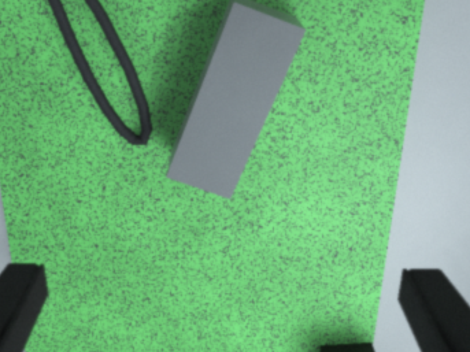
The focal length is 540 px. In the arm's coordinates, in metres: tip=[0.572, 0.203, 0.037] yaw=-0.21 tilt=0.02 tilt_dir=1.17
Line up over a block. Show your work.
Block: pixel (235, 95)
Going straight down, the gripper lands at: (220, 125)
Gap right in the picture ≈ 0.007 m
Gap up in the picture ≈ 0.015 m
Picture right, in the arm's axes = (cos(yaw), sin(yaw)) = (cos(-0.21), sin(-0.21)) = (0.978, -0.208)
Picture up, in the arm's axes = (-sin(yaw), cos(yaw)) = (0.208, 0.978)
Move = gap right × picture right + gap up × picture up = 0.007 × (0.978, -0.208) + 0.015 × (0.208, 0.978) = (0.010, 0.013) m
Goal = tip + move = (0.572, 0.203) + (0.010, 0.013) = (0.582, 0.216) m
Distance to move = √(0.010² + 0.013²) = 0.016 m
Lined up already (within 0.02 m)? 0.016 < 0.02, so yes
